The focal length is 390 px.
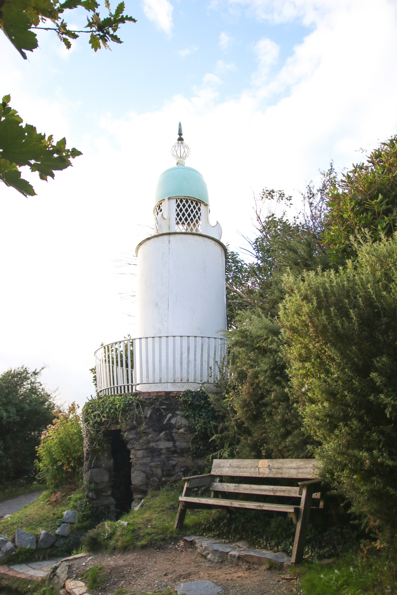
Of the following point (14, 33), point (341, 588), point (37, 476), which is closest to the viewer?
point (14, 33)

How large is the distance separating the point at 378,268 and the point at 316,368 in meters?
0.97

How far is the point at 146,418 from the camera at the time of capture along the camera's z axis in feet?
22.5

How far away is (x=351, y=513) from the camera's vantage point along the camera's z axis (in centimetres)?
383

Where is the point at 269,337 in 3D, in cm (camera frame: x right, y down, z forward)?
(95, 53, 525)

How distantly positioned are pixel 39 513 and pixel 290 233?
7412 mm

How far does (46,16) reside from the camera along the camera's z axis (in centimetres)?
183

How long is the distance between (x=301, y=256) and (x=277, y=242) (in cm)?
77

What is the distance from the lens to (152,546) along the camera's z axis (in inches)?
191

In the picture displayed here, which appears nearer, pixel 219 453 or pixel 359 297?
pixel 359 297

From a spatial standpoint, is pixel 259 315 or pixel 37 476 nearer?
pixel 259 315

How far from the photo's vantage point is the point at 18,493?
12.3 meters

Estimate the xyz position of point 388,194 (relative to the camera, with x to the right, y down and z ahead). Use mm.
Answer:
(2344, -1271, 4852)

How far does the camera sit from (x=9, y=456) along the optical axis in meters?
13.4

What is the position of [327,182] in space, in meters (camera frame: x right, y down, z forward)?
(3.13, -2.80, 9.53)

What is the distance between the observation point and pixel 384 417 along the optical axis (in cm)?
300

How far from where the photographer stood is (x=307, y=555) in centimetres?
372

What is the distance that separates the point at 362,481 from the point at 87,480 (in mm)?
5912

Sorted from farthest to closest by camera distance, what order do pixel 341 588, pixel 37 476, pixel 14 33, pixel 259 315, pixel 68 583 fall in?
pixel 37 476 > pixel 259 315 > pixel 68 583 > pixel 341 588 > pixel 14 33

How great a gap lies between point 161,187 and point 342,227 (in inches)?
208

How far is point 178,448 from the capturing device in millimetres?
6727

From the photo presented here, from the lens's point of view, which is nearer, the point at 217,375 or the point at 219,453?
the point at 219,453

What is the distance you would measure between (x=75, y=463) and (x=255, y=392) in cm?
550
